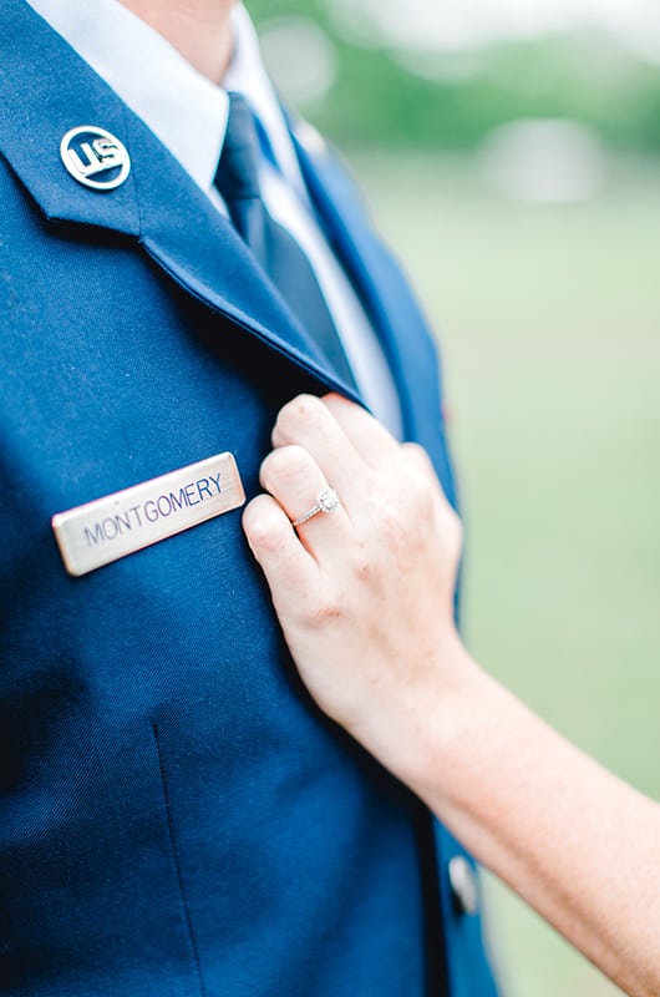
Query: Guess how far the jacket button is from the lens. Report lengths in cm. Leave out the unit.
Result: 57.0
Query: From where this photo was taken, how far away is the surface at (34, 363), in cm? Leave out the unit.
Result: 44.2
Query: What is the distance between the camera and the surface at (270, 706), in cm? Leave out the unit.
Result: 48.8
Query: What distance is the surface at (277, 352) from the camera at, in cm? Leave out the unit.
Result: 48.6
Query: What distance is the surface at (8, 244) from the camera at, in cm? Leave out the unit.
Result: 44.9
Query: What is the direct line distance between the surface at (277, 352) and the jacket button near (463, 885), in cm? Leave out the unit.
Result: 23.2
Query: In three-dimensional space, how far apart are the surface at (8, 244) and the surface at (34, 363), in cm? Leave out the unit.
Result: 4.0
